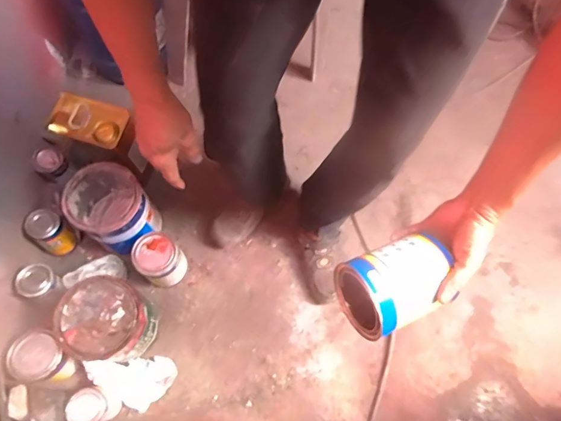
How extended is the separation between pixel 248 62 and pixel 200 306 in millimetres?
638

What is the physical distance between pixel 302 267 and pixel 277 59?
575 mm

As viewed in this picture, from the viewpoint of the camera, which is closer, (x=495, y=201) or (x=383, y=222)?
(x=495, y=201)

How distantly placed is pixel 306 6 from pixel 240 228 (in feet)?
1.925

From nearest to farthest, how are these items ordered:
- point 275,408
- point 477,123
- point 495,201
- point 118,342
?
point 495,201, point 118,342, point 275,408, point 477,123

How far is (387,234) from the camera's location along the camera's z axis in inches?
43.10

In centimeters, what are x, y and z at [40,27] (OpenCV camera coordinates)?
(-61.2, -46.7, 103.7)

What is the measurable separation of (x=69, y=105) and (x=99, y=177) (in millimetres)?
174

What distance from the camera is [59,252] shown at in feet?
3.280

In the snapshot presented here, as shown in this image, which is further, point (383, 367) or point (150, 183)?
point (150, 183)

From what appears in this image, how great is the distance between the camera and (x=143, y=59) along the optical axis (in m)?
0.438

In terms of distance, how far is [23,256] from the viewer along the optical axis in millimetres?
953

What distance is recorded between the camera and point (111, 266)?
955mm

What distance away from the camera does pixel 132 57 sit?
0.435 meters

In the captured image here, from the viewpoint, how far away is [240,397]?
912mm

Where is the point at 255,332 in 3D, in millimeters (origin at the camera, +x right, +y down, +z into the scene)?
(-63, 305, 993)

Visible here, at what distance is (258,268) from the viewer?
1.060m

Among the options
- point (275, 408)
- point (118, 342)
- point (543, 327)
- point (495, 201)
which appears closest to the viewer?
point (495, 201)

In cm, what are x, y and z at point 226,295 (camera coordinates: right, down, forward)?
(-13.9, 22.1, 103.6)

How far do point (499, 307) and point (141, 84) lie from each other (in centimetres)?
97.9

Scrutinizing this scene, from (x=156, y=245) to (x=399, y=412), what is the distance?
0.668m

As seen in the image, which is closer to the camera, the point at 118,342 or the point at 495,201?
the point at 495,201

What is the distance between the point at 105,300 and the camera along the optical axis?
807mm
